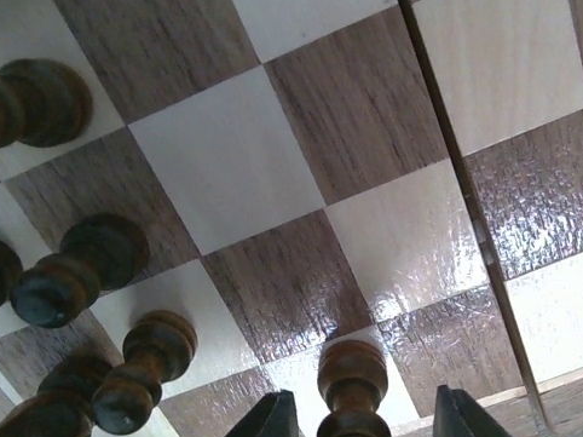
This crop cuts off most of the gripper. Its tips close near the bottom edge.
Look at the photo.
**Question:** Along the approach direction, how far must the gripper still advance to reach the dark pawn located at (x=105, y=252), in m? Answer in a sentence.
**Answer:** To be level with the dark pawn located at (x=105, y=252), the gripper must still advance 0.011 meters.

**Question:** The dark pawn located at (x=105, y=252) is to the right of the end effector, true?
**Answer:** No

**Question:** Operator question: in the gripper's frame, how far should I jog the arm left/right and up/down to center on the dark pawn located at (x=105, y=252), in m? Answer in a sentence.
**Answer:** To center the dark pawn located at (x=105, y=252) on the tool axis, the gripper moves 0.051 meters to the left and 0.031 meters up.

